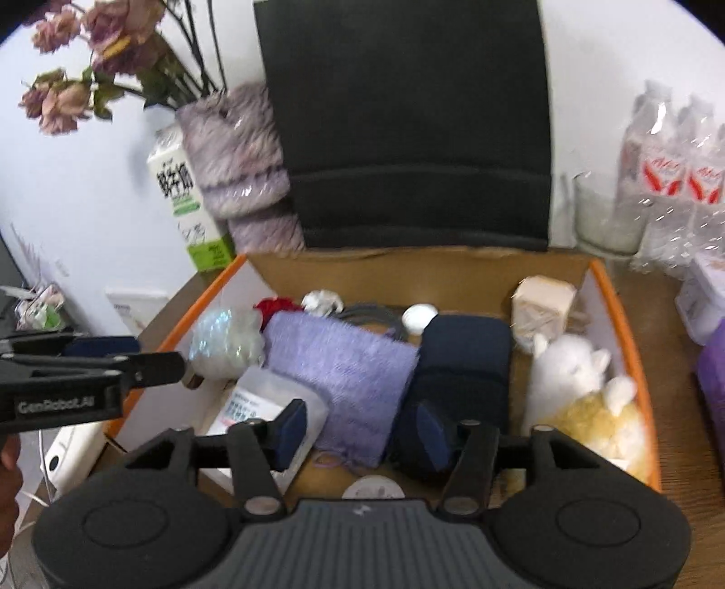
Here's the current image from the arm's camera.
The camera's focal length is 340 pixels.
Need depth of the spot at pixel 549,263 from the camera.
A) 16.1 cm B) 23.1 cm C) 11.2 cm D) 7.8 cm
Answer: B)
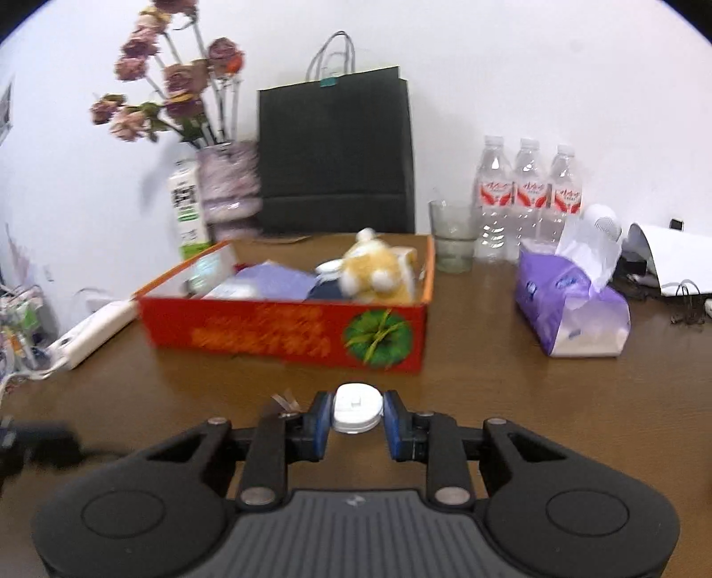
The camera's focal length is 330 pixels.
Need depth of the spot at pixel 455,67 from the camera.
A) 82.1 cm B) 42.1 cm C) 160.2 cm
Answer: B)
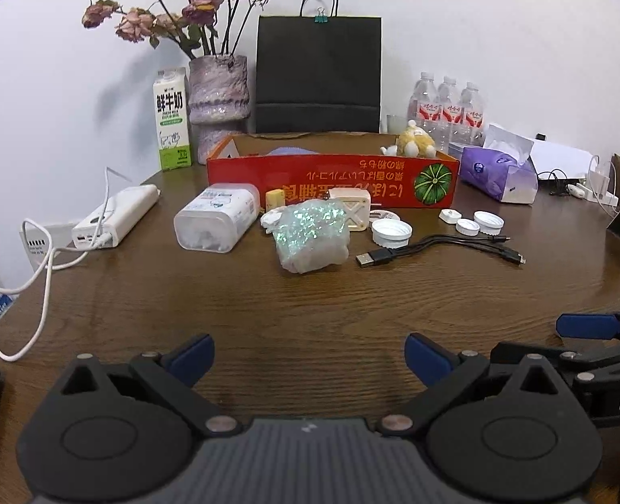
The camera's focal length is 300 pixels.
Need depth of the spot at pixel 156,161 from the camera.
A) 129.7 cm B) 68.0 cm
Answer: B)
